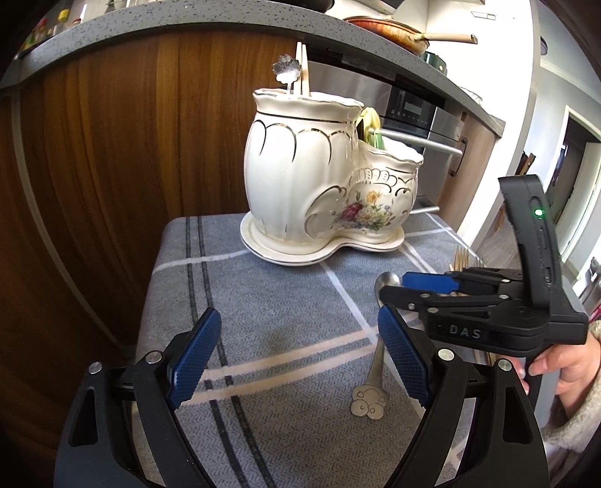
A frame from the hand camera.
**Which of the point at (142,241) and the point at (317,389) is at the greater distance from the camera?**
The point at (142,241).

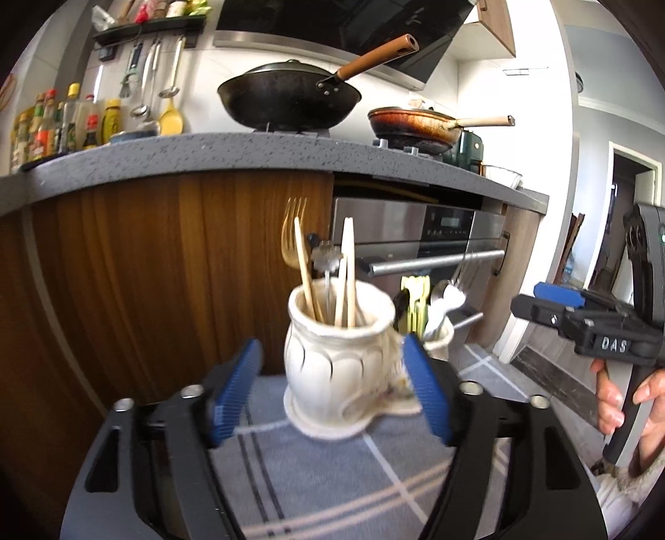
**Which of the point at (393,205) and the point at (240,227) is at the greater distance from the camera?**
The point at (393,205).

